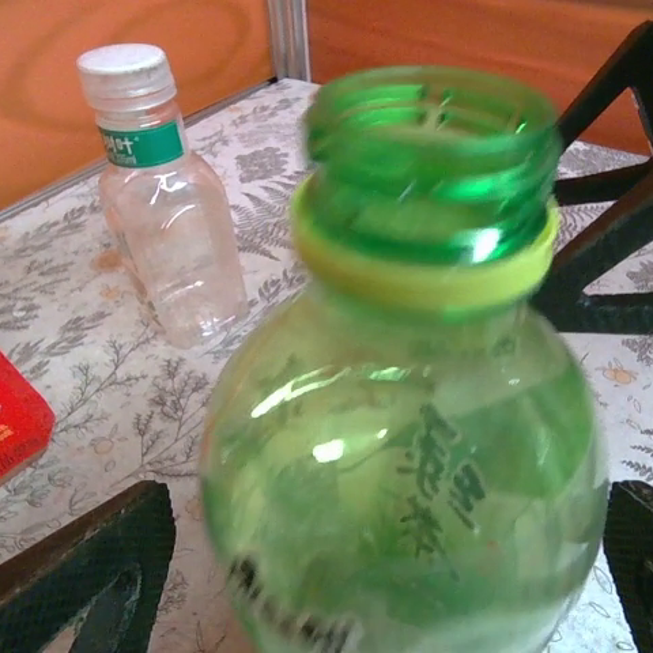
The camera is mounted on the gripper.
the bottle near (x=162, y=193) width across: 6.1 centimetres
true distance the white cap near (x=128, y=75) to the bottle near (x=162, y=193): 5.7 centimetres
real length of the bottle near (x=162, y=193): 16.5 centimetres
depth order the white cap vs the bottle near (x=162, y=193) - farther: the bottle
